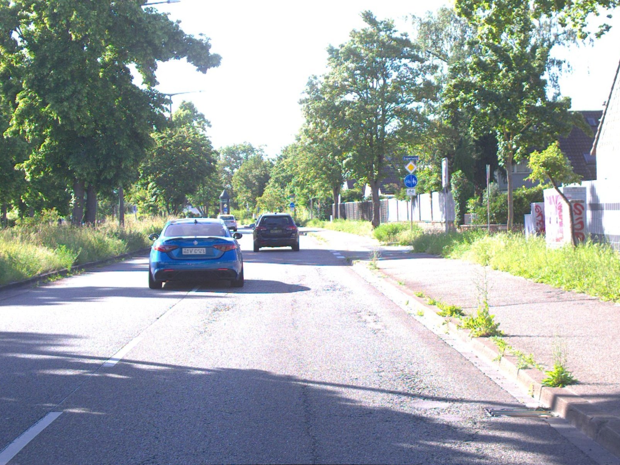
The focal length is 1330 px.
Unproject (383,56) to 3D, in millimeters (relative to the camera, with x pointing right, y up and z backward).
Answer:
(3819, 9076, -68865)

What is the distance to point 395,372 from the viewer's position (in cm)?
1275

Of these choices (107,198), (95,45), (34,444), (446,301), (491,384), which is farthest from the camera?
(107,198)

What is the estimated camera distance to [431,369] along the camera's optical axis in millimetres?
13009

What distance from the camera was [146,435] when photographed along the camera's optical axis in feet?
30.0

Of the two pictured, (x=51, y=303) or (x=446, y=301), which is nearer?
(x=446, y=301)

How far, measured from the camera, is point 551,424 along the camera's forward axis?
9655 millimetres

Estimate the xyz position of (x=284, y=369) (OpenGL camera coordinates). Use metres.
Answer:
(-0.25, -1.32, -12.86)

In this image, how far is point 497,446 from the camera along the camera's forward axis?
8.79 metres

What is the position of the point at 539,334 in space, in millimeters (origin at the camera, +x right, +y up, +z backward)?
(2557, -1122, -14795)

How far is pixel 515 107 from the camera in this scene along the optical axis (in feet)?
101

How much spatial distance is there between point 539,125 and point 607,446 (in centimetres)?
2392

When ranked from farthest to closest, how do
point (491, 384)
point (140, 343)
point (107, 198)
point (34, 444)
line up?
point (107, 198) → point (140, 343) → point (491, 384) → point (34, 444)

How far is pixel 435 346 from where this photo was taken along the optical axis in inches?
593

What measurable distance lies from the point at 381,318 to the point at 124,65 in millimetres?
32919

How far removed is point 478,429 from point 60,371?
4.88 metres

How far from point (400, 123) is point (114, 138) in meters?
22.2

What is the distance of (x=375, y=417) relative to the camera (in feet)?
32.6

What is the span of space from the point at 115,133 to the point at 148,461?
41545 millimetres

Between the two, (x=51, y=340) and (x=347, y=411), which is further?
(x=51, y=340)

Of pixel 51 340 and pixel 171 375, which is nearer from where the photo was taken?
pixel 171 375

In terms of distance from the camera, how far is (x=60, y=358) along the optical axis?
13.9 meters

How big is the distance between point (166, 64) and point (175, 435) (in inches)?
1930
